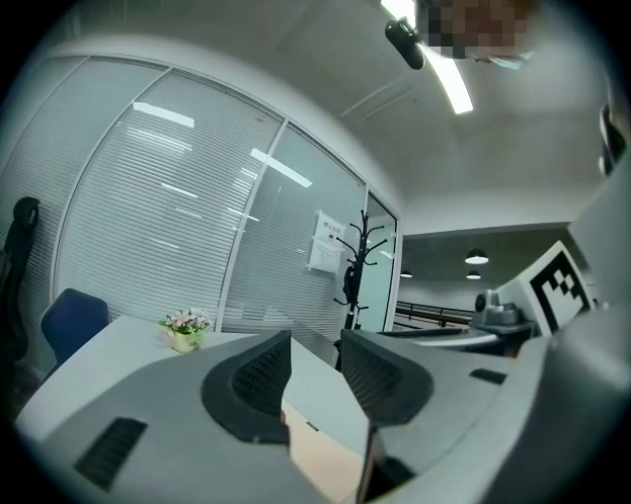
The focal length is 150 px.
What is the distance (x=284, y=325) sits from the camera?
38.69 inches

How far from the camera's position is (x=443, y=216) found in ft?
5.810

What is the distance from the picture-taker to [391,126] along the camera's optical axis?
1.793m

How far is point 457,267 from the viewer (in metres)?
4.394

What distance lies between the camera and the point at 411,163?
93.61 inches

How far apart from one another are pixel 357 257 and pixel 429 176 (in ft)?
7.587

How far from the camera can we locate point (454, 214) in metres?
1.649

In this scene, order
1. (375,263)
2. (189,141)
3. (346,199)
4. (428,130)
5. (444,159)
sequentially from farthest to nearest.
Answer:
(444,159)
(428,130)
(346,199)
(375,263)
(189,141)

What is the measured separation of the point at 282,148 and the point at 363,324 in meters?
1.913

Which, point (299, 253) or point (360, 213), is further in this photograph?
point (360, 213)

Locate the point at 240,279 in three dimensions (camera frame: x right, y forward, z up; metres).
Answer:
(-0.438, 0.833, -0.163)

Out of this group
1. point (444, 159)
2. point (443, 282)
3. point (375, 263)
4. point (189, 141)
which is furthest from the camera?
point (443, 282)

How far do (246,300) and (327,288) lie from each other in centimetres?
63.7

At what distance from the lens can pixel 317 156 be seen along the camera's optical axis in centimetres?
123.1

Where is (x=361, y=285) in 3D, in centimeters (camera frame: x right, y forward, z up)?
(49.3, 159.0, -36.7)

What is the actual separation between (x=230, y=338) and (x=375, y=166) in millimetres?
2320

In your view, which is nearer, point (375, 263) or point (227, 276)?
point (227, 276)

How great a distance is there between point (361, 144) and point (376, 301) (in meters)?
1.981

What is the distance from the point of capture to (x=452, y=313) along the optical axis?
4307mm

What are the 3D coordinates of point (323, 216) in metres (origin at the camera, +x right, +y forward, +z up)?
(0.066, 1.220, 0.293)

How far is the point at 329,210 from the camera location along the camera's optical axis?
1279 mm

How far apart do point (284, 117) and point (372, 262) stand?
1696 millimetres

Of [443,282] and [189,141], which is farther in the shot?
[443,282]
